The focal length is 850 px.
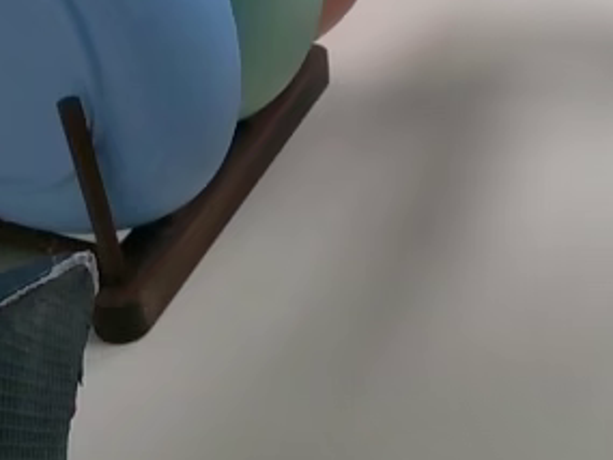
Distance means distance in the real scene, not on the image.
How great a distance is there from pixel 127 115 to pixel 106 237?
52 millimetres

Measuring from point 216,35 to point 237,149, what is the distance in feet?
0.419

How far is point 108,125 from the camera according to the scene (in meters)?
0.269

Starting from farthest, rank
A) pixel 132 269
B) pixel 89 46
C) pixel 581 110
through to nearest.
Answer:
pixel 581 110, pixel 132 269, pixel 89 46

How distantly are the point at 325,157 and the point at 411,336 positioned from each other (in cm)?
12.6

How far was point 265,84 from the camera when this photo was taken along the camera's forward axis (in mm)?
330

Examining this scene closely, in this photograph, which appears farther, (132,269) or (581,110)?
(581,110)

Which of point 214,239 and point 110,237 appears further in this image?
point 214,239

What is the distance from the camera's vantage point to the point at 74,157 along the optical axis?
10.82 inches

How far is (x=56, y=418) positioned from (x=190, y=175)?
0.201m

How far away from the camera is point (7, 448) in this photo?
0.076 metres

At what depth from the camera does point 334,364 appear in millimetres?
301

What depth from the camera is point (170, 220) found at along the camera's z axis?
0.342 m

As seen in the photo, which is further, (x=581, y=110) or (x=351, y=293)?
(x=581, y=110)

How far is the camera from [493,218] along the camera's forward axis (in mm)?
355

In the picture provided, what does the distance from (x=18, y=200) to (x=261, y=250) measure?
0.326 ft

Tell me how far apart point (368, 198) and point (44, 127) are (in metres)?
0.150

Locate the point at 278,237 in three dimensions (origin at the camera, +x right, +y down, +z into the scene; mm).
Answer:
(-12, 3, 362)

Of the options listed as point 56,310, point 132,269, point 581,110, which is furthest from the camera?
point 581,110

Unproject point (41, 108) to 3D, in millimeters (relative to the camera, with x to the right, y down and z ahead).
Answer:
(-86, -39, 274)

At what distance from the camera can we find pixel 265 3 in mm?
302

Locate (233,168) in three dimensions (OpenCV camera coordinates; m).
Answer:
(-0.032, -0.027, 0.372)

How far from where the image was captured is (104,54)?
251 millimetres
